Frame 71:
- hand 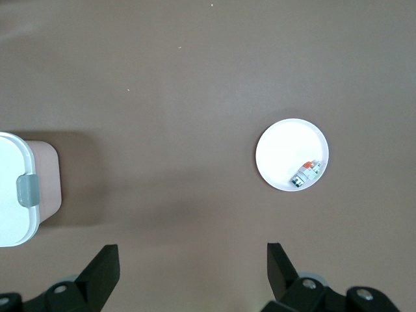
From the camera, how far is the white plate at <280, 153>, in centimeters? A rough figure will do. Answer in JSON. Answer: {"value_cm": 65}
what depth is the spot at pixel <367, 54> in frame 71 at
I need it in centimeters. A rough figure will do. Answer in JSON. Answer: {"value_cm": 62}
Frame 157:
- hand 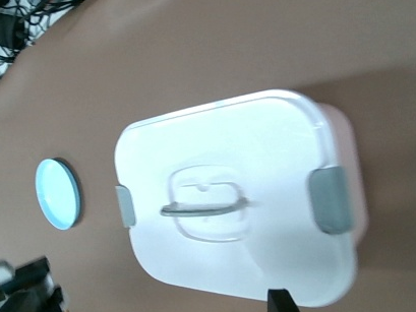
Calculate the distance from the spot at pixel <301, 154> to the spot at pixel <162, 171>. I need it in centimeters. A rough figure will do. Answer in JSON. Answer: {"value_cm": 20}
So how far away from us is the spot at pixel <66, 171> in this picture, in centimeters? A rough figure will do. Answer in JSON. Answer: {"value_cm": 95}
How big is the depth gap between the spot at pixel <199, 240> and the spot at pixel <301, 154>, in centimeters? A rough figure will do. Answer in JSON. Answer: {"value_cm": 11}
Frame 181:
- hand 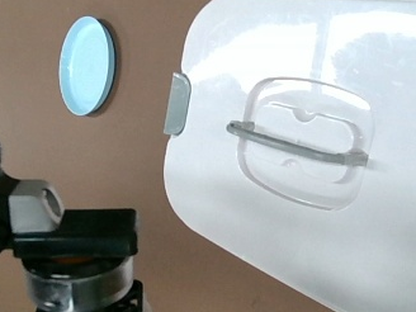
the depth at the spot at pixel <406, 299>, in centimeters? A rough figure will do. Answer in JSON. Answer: {"value_cm": 34}
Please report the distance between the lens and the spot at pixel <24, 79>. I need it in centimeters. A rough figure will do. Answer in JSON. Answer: {"value_cm": 117}
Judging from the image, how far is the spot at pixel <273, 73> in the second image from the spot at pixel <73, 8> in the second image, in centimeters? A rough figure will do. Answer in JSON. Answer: {"value_cm": 51}
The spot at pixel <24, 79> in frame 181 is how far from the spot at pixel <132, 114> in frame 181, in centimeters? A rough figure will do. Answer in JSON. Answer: {"value_cm": 47}
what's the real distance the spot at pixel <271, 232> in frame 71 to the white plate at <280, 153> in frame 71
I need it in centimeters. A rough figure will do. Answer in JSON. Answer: {"value_cm": 21}
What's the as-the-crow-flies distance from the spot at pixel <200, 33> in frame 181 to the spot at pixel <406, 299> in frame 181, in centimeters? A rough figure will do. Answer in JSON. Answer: {"value_cm": 30}
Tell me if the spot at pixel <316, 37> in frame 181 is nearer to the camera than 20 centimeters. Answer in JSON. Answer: {"value": false}
